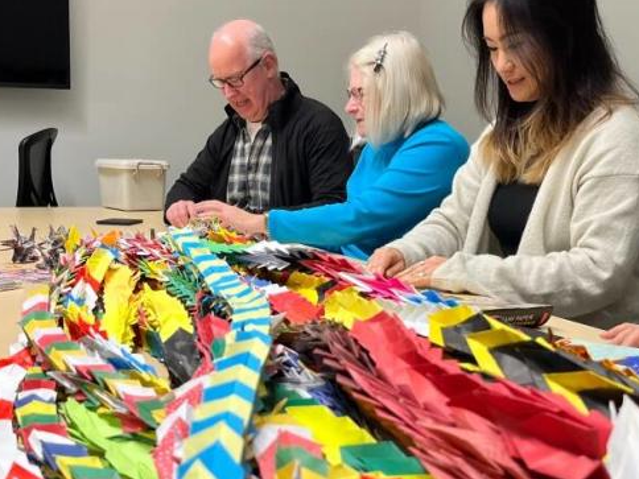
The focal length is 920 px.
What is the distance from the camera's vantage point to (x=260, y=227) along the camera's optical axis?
9.01 feet

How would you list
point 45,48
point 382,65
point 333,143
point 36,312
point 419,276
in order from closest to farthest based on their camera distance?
point 36,312, point 419,276, point 382,65, point 333,143, point 45,48

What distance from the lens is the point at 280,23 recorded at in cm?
513

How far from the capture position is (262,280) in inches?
48.8

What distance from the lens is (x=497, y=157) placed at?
7.09ft

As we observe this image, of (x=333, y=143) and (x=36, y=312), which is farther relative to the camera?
(x=333, y=143)

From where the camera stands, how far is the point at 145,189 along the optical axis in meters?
3.92

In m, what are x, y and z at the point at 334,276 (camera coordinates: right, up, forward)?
(0.02, -0.05, 1.23)

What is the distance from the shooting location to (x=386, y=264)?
1957mm

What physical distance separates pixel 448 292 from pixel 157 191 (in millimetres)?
2429

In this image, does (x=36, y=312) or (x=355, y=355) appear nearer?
(x=355, y=355)

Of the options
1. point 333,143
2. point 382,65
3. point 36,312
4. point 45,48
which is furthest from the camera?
point 45,48

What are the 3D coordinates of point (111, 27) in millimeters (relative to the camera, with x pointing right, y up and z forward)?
(-1074, 1089, 4819)

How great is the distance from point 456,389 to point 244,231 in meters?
2.12

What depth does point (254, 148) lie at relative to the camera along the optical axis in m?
3.57

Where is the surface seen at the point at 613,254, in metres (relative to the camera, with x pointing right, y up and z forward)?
(0.57, -0.03, 1.83)

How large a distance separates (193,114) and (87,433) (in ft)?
14.3

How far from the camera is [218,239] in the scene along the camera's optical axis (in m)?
1.57

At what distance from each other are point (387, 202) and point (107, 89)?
2.60m

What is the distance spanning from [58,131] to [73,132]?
75 millimetres

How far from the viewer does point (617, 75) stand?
203 centimetres

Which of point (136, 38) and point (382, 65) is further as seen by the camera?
point (136, 38)

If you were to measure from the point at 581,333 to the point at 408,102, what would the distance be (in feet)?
5.02
